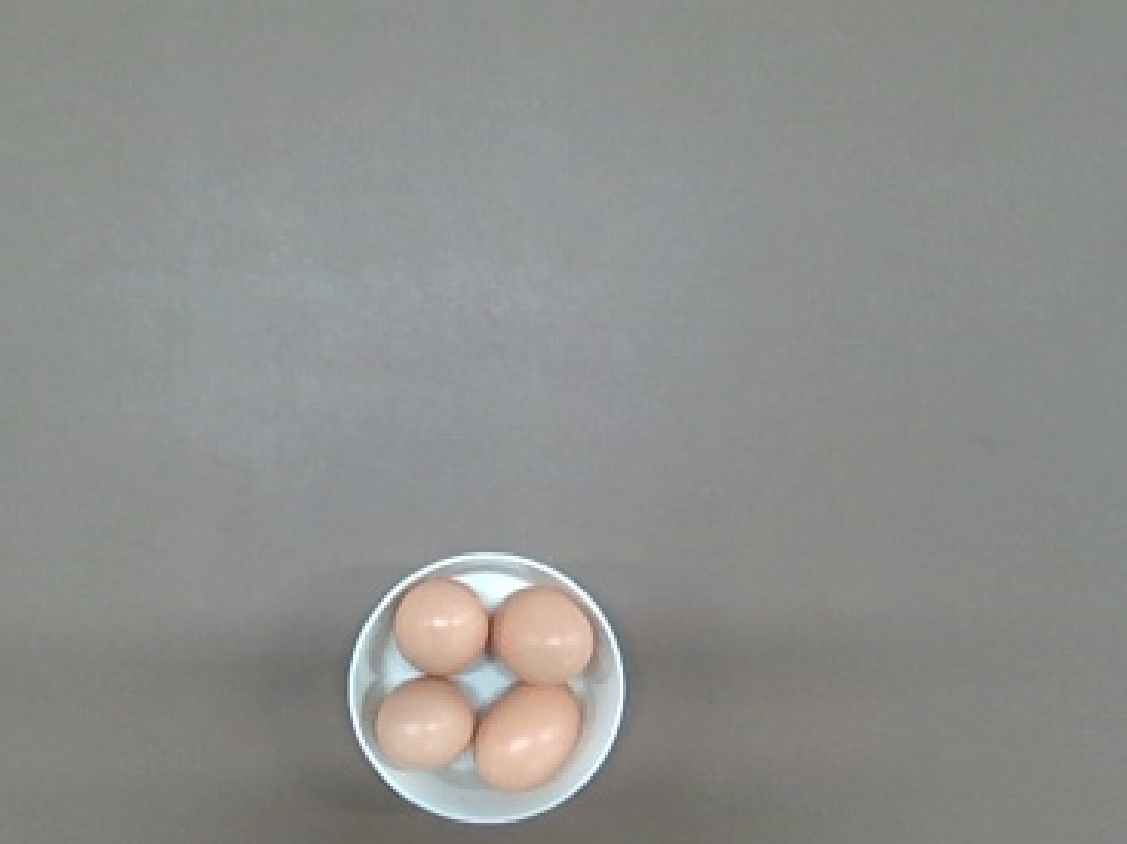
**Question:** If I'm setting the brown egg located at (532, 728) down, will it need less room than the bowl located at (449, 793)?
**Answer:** yes

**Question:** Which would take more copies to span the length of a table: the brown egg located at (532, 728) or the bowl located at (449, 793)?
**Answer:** the brown egg

